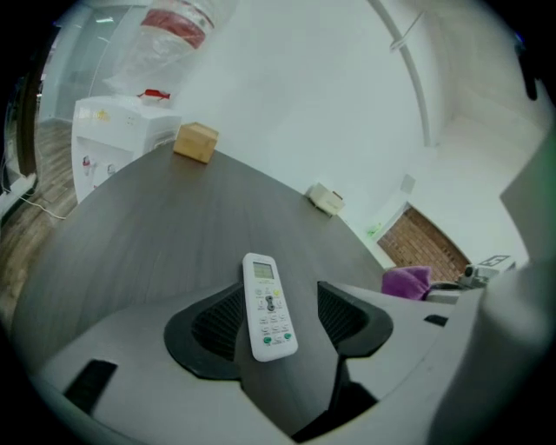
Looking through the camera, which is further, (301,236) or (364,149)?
(364,149)

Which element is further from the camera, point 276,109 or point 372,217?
point 372,217

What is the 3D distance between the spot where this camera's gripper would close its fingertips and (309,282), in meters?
0.145

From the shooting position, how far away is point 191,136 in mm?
284

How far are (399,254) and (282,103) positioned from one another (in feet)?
6.627

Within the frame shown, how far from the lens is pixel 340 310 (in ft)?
0.200

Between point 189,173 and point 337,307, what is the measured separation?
358 millimetres

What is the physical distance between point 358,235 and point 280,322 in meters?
1.057

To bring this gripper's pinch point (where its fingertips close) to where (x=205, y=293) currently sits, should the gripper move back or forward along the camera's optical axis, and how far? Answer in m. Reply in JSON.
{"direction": "back", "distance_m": 0.047}

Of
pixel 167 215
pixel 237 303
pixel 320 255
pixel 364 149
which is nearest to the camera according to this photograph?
pixel 237 303

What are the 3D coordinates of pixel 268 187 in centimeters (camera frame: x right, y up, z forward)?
(-4.5, 13.9, 53.4)

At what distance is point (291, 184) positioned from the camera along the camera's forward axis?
0.777 meters

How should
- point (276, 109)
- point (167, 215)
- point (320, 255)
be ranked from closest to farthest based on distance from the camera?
point (167, 215) → point (320, 255) → point (276, 109)

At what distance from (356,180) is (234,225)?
1.031 metres

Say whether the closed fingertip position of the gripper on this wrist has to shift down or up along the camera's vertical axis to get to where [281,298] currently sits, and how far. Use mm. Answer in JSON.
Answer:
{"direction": "down", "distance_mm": 42}

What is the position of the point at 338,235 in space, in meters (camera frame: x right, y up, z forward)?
(0.289, -0.072, 0.612)

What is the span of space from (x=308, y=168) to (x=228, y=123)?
49.3cm

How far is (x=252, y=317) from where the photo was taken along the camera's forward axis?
0.364 ft

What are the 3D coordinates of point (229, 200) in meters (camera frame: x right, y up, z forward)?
(-0.114, 0.046, 0.286)

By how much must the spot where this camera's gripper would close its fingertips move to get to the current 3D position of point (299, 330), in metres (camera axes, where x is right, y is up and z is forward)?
(0.018, -0.093, 0.032)

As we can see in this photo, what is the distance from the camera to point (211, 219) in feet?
0.679

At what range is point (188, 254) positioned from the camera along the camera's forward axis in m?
0.138

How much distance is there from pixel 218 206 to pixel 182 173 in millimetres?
126

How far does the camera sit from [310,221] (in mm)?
510

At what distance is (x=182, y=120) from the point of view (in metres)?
0.375

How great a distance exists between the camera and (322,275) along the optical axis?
274 millimetres

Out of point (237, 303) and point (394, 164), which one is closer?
point (237, 303)
